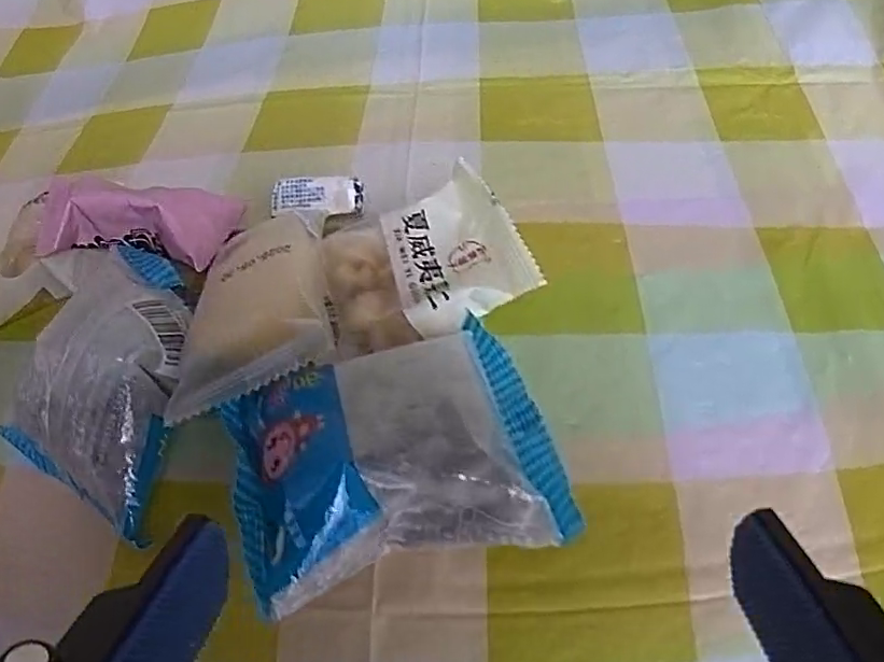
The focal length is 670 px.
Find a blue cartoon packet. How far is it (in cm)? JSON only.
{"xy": [421, 441], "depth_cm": 15.4}
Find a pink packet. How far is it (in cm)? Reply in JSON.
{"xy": [182, 223], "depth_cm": 21.6}
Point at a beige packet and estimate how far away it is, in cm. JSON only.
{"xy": [260, 320], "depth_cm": 18.0}
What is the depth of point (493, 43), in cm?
33.9
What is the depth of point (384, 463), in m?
0.146
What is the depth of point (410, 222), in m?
0.216
